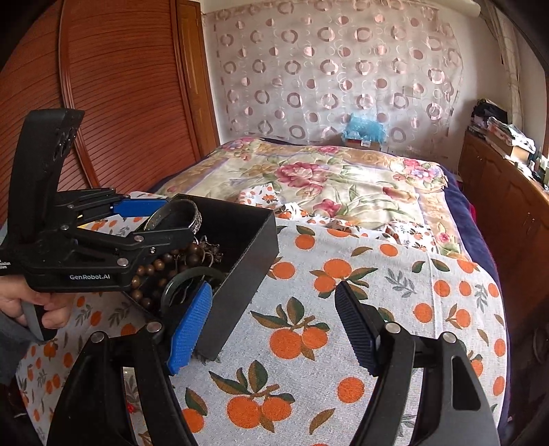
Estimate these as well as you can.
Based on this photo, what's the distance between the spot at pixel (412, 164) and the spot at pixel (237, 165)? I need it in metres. 0.993
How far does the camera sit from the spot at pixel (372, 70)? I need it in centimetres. 122.6
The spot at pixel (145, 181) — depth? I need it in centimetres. 93.4
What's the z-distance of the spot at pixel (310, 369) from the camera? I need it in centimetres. 13.0
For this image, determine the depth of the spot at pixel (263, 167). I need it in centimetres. 109.3
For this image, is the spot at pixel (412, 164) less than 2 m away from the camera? Yep
